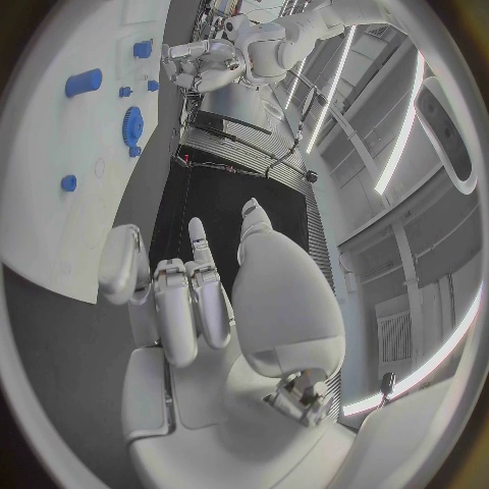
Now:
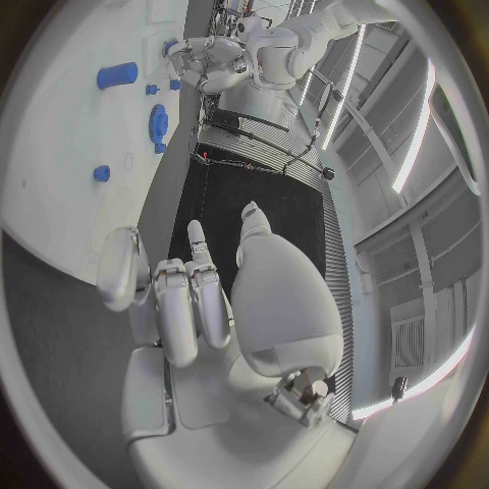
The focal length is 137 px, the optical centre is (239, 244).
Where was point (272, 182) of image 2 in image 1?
[255, 185]
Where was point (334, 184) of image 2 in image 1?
[317, 187]
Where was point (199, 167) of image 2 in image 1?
[180, 170]
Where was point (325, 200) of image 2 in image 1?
[308, 202]
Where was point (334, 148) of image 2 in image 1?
[318, 151]
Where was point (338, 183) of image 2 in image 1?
[322, 186]
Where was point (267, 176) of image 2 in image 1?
[250, 179]
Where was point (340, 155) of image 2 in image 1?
[324, 158]
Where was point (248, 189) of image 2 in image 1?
[231, 192]
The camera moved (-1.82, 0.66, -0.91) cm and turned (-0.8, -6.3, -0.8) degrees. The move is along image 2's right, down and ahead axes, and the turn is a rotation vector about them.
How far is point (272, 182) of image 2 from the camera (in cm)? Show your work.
Same point in image 1: (255, 185)
Lens distortion: too large to triangulate
Estimated depth ~ 117.2 cm
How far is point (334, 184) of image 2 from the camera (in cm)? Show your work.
Same point in image 1: (317, 187)
Lens distortion: too large to triangulate
Estimated depth ~ 196.3 cm
